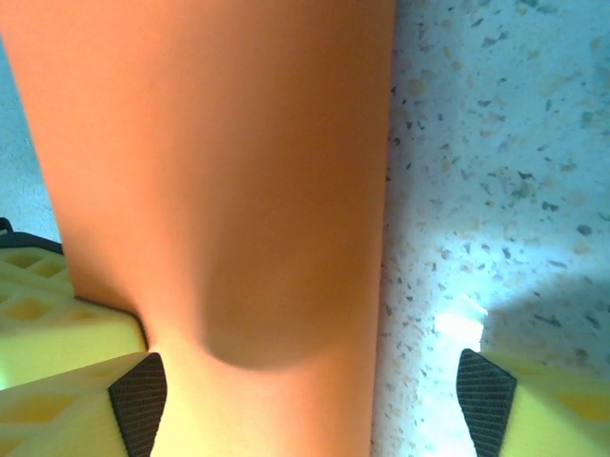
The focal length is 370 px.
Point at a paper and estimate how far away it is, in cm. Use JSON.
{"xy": [228, 190], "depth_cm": 8.7}
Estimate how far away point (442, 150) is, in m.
0.090
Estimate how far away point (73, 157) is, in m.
0.094
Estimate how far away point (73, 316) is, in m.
0.105
